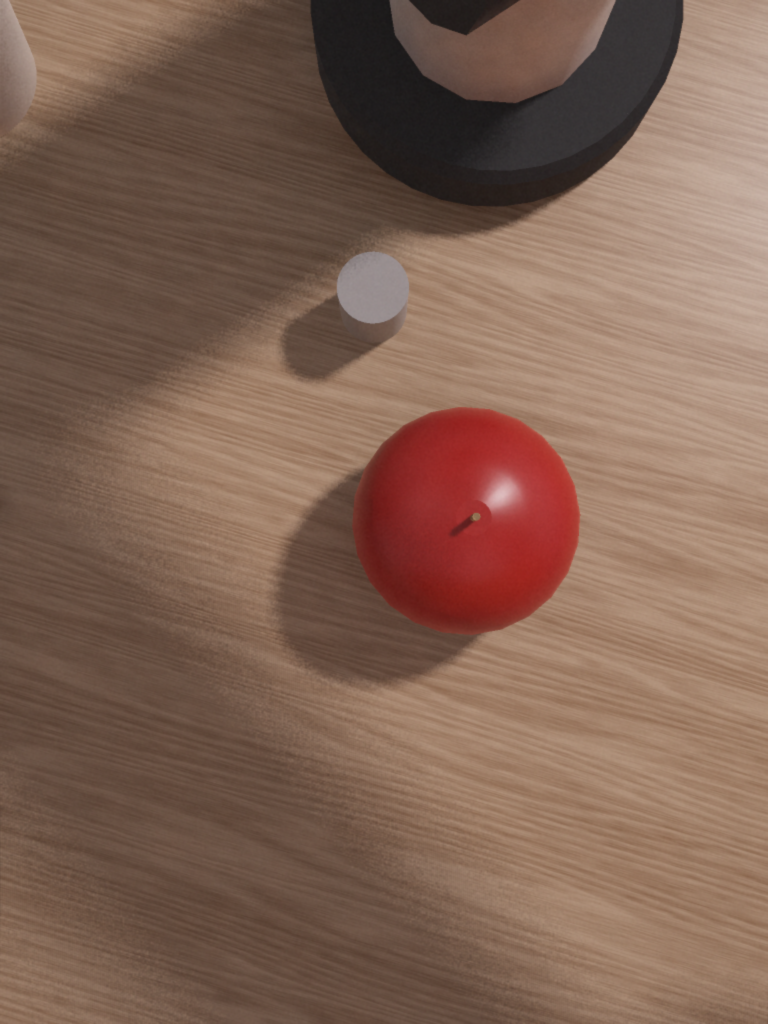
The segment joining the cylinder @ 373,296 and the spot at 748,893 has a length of 28.0 cm.
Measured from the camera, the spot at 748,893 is 44.3 cm away.
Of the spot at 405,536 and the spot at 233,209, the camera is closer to the spot at 405,536.
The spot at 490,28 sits 36.1 cm from the camera.
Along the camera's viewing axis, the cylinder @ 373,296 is 41.2 cm out.
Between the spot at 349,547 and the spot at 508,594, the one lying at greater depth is the spot at 349,547.
